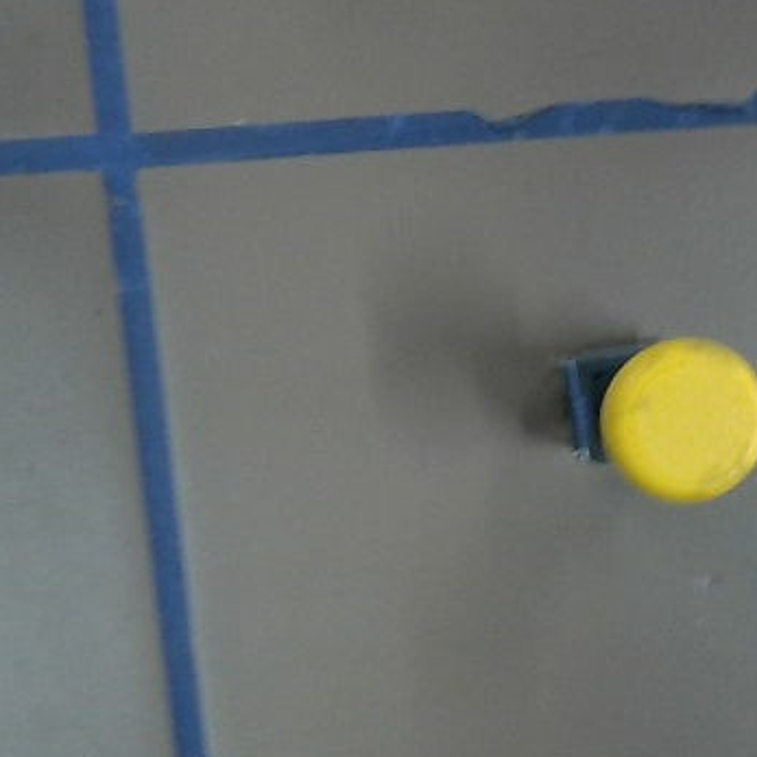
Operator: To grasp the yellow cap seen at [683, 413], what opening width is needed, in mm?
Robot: 38 millimetres.
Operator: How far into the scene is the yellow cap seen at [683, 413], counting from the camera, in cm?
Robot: 23 centimetres.
